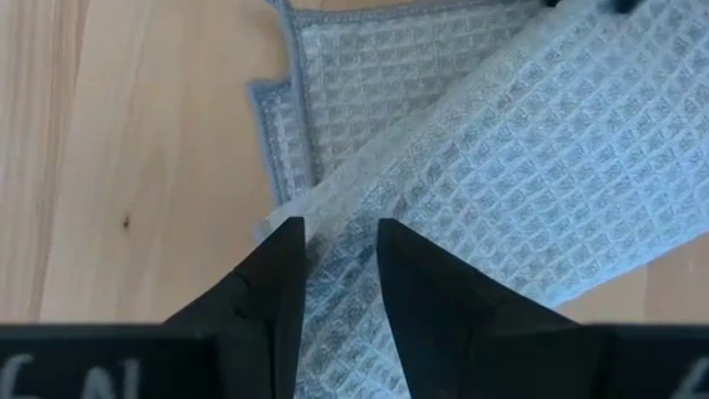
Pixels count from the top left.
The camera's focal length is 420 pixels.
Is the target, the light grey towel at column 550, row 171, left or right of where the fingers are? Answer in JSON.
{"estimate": "right"}
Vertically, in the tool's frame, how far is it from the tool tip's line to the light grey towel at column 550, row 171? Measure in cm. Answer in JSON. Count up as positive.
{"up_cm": 0.9}
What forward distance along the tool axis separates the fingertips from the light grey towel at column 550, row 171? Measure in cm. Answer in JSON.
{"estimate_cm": 2.8}
